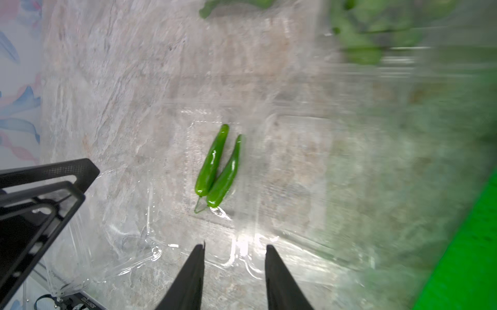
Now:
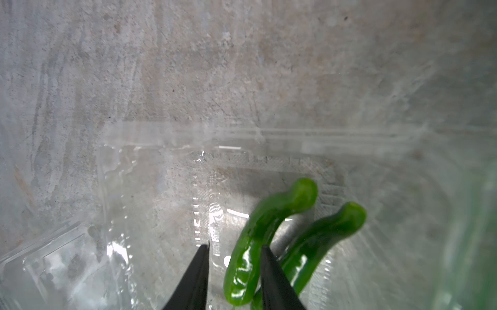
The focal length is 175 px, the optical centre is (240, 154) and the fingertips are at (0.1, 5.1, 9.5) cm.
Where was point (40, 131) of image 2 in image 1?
[107, 113]
